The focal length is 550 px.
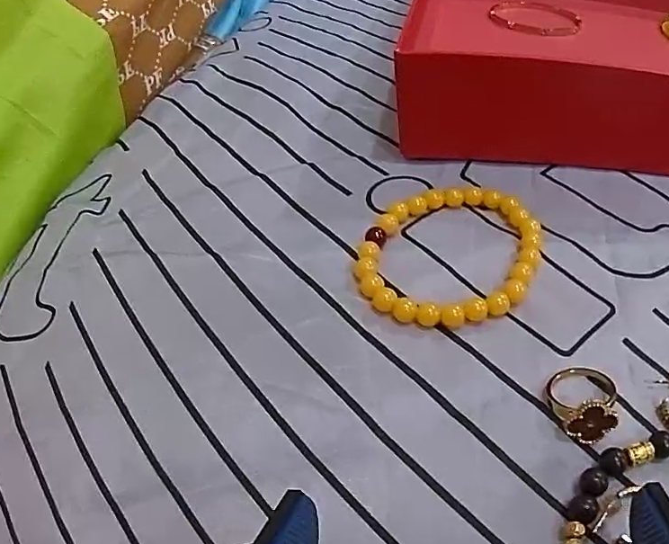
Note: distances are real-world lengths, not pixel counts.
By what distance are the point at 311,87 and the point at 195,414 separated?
188mm

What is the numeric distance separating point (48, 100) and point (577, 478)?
28.5 centimetres

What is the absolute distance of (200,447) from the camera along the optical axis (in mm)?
151

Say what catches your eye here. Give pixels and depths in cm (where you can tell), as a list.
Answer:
- red box (650,123): 18.4 cm
- thin bangle (535,15)
- ring (583,406)
- yellow bead bracelet (448,258)

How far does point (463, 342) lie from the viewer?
16.2cm

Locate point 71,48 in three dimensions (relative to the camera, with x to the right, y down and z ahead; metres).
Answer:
(-0.147, -0.122, 0.258)

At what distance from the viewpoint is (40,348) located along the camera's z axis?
0.614ft

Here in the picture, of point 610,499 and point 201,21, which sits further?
point 201,21

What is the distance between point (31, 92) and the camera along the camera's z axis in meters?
0.244

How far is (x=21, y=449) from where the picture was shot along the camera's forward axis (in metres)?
0.159

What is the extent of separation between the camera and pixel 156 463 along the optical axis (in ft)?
0.491

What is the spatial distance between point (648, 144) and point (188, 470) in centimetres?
20.3

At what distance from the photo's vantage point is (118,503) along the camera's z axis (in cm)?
14.2

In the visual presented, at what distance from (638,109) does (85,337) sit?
0.722 ft

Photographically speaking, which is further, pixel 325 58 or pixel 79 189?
pixel 325 58

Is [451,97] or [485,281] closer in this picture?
[485,281]

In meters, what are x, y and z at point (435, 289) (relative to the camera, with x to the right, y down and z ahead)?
(0.033, 0.006, 0.176)

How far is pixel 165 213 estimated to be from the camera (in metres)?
0.225
